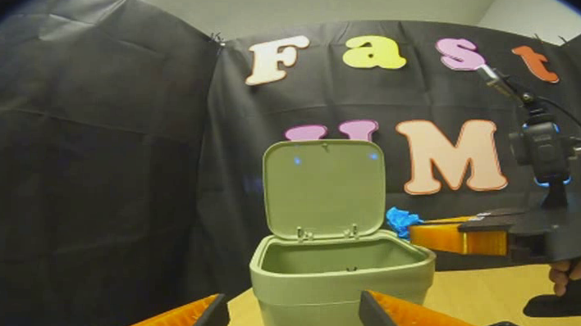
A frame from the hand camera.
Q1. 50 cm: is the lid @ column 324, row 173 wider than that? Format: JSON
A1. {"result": false}

